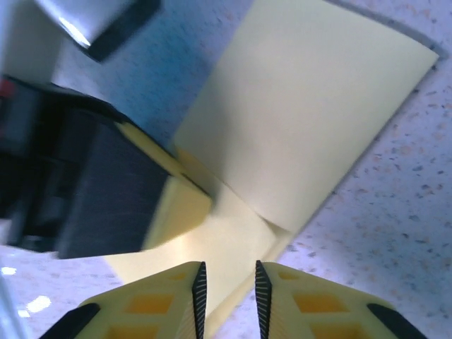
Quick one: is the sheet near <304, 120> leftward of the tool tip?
nope

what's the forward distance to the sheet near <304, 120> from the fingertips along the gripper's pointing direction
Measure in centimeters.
6.6

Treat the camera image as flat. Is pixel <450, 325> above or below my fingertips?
below

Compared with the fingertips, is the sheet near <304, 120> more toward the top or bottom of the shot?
top

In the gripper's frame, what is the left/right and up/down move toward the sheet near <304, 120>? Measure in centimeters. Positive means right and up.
(3.6, 3.5)

